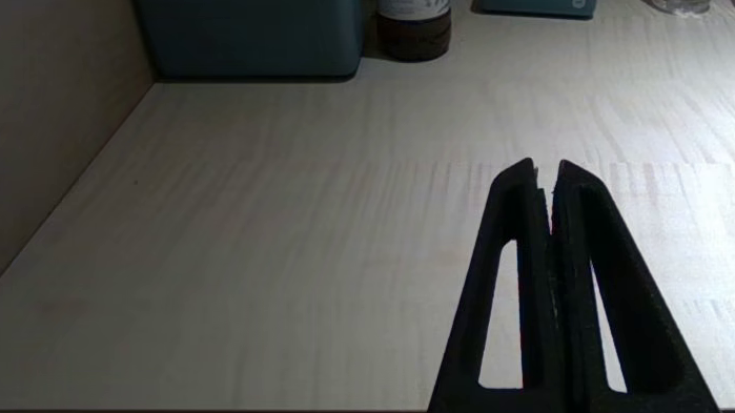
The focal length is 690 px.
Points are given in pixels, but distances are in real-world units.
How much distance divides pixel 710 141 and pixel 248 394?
0.35 m

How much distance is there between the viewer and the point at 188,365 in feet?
1.14

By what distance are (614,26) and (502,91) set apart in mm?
173

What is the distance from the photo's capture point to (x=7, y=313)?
15.31 inches

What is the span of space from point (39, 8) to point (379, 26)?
24.9 cm

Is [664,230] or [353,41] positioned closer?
[664,230]

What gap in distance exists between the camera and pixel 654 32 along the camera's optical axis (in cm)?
61.1

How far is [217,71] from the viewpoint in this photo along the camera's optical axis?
57.2cm

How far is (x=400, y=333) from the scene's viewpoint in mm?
347

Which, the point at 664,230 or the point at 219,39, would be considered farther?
the point at 219,39

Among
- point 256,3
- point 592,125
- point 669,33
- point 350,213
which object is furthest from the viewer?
point 669,33

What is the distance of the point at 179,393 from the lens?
1.097ft

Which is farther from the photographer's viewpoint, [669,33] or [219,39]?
[669,33]

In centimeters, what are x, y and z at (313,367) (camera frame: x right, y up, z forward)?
(-2.4, -7.7, 33.7)

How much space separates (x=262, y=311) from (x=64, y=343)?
9.6 centimetres

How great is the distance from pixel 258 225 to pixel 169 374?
4.44 inches

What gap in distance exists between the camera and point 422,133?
49.4cm

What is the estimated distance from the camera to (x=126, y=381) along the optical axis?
343mm

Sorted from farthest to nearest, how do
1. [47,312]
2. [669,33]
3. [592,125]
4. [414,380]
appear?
[669,33], [592,125], [47,312], [414,380]

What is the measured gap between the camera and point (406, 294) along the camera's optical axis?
36.8cm

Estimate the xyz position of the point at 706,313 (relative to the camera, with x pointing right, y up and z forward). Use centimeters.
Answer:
(17.7, -5.6, 33.5)

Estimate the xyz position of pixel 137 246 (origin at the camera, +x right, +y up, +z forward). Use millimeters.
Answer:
(-130, -23, 424)

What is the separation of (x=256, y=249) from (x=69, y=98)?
0.552ft
